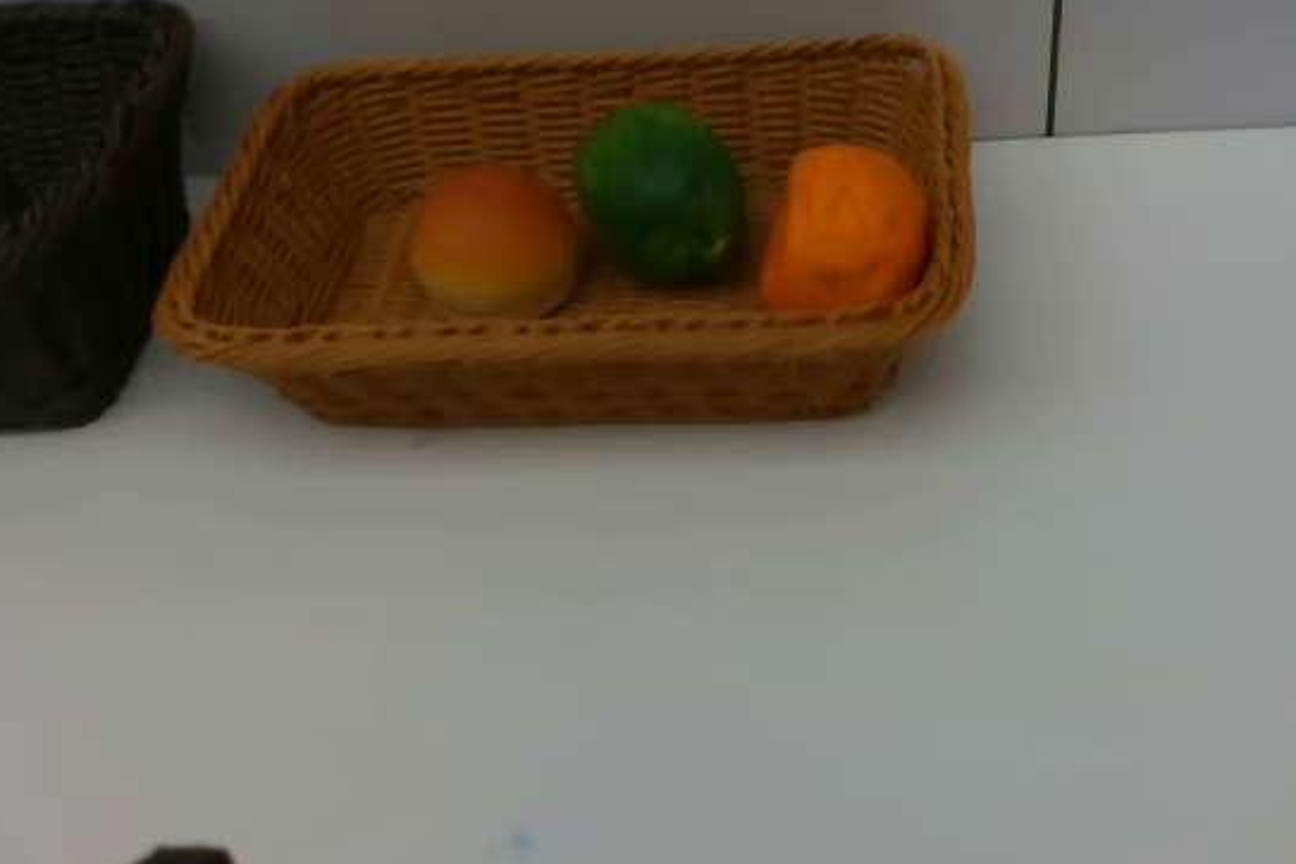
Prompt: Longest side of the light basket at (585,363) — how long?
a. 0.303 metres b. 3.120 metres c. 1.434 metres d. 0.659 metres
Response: a

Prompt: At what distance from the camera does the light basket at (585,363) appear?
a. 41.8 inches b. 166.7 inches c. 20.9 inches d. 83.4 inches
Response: c

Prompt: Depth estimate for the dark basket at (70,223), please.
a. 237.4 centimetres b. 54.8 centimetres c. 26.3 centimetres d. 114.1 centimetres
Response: b

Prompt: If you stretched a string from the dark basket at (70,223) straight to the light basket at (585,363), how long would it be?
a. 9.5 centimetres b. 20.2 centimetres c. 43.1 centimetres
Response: b

